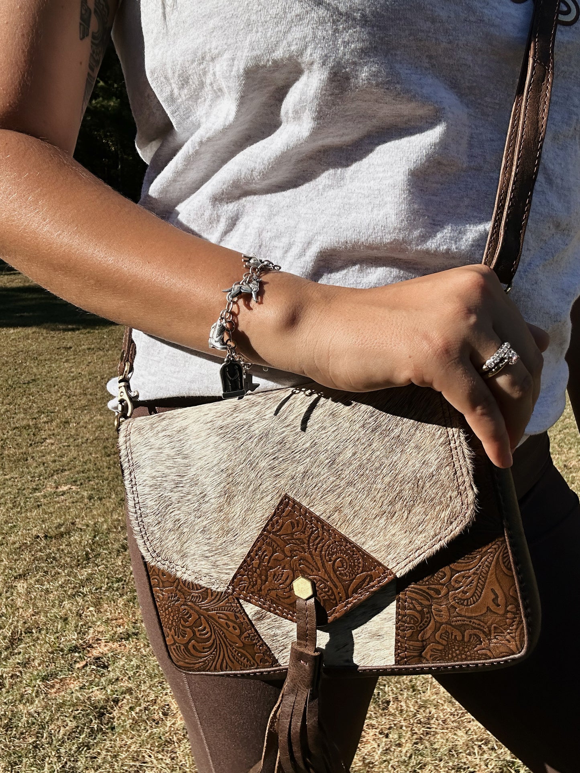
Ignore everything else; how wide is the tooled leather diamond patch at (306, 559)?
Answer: 8.9 centimetres
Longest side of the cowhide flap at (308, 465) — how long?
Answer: 20.6 centimetres
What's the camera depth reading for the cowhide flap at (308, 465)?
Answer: 64.1 centimetres
